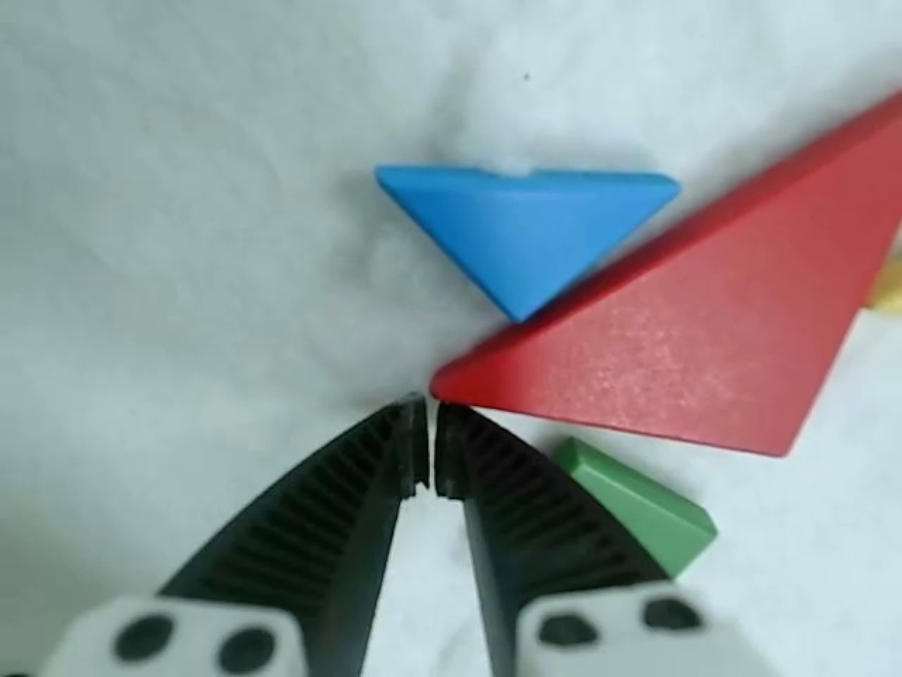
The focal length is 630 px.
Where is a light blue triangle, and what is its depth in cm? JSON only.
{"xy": [524, 227], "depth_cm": 10.1}
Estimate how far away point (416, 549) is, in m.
0.138
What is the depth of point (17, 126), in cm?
10.2
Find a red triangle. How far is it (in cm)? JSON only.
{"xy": [689, 339], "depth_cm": 11.1}
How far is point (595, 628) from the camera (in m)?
0.074
